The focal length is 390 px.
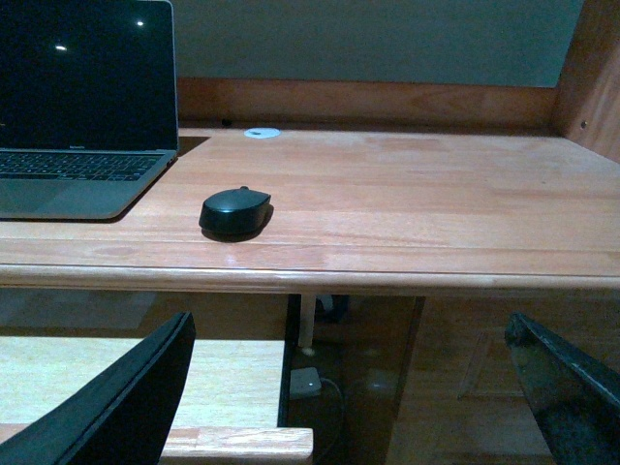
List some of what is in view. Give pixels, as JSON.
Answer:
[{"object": "white power adapter", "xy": [304, 381]}]

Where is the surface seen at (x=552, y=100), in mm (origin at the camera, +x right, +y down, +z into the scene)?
(464, -262, 731)

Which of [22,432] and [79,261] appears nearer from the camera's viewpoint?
[22,432]

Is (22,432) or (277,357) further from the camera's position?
(277,357)

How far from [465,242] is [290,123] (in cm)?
47.2

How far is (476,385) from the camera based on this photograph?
401mm

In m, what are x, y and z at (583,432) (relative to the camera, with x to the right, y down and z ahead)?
(0.054, 0.039, 0.076)

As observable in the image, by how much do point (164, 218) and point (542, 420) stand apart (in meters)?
0.37

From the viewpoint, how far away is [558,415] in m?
0.08

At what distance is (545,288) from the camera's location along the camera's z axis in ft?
1.06

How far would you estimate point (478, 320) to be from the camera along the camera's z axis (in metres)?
0.35

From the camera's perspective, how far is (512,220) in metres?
0.41

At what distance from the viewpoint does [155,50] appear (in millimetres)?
522

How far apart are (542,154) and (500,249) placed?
33.8 centimetres

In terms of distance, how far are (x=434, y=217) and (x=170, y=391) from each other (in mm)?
364

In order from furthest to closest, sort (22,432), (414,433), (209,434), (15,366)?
1. (414,433)
2. (15,366)
3. (209,434)
4. (22,432)

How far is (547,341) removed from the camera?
8.5 centimetres

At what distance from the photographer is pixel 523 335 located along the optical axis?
0.09 metres
